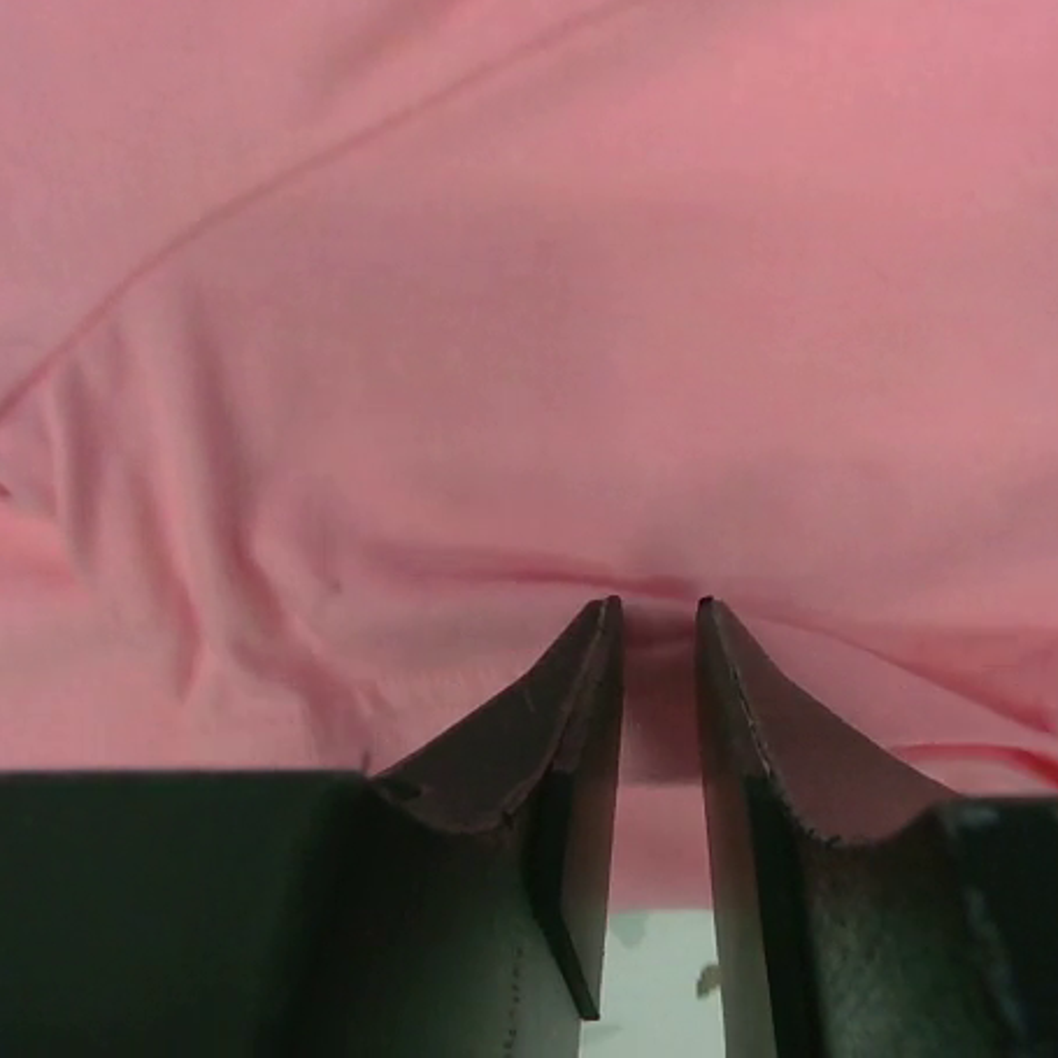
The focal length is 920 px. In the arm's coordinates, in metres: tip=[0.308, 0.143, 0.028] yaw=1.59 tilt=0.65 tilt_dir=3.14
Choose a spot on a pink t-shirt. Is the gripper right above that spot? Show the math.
Pink t-shirt: at (384, 303)
Spot straight below the gripper: (655, 597)
Offset right in the picture ≈ -0.045 m
Offset up in the picture ≈ 0.051 m
Picture right, in the arm's axes = (cos(yaw), sin(yaw)) = (cos(1.59), sin(1.59)) = (-0.019, 1.000)
Picture up, in the arm's axes = (-sin(yaw), cos(yaw)) = (-1.000, -0.019)
Move = offset right · picture right + offset up · picture up = -0.045 · (-0.019, 1.000) + 0.051 · (-1.000, -0.019) = (-0.050, -0.046) m
New position = tip + move = (0.308, 0.143) + (-0.050, -0.046) = (0.258, 0.097) m
Distance to move = √((-0.050)² + (-0.046)²) = 0.068 m
Lined up (within 0.02 m)? 0.068 ≥ 0.02, so no
